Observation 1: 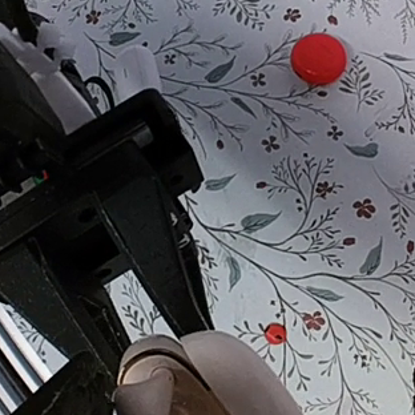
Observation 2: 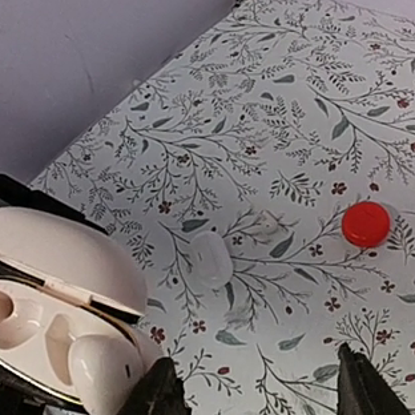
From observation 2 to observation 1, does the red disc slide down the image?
No.
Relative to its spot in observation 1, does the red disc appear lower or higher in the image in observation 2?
Lower.
